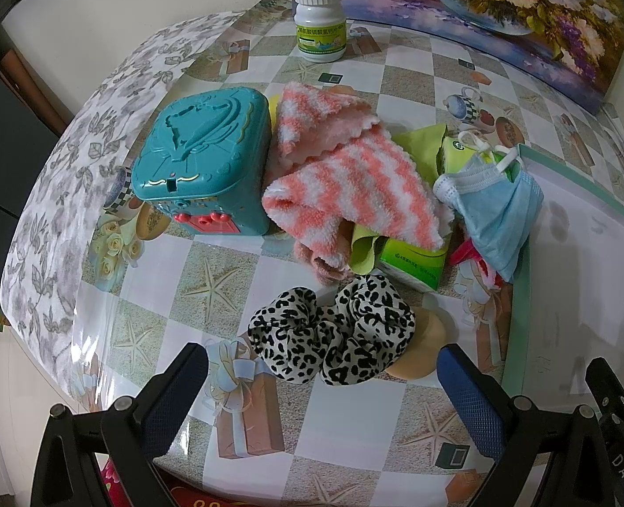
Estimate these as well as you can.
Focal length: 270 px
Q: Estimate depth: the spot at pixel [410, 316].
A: 0.146 m from the camera.
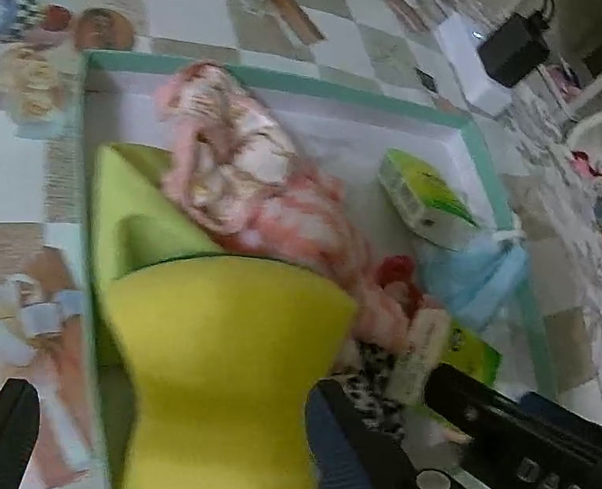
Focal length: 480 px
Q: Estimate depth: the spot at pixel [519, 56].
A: 0.411 m from the camera.
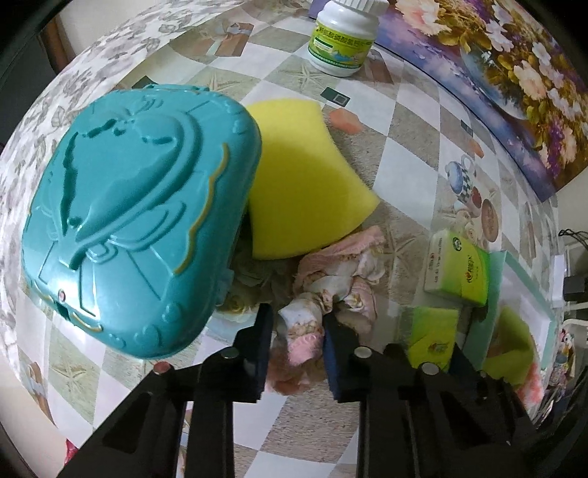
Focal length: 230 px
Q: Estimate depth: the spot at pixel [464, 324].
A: 0.154 m from the camera.
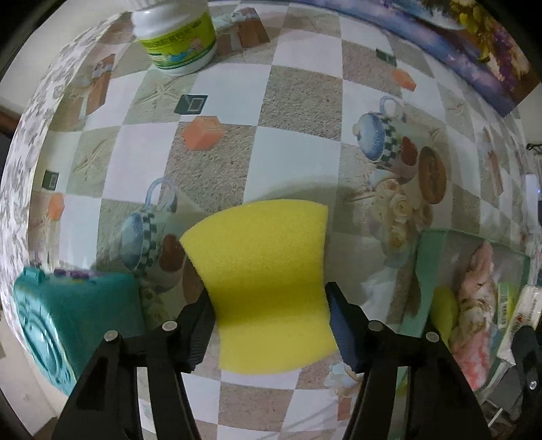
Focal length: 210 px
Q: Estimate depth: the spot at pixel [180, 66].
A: 0.118 m from the camera.
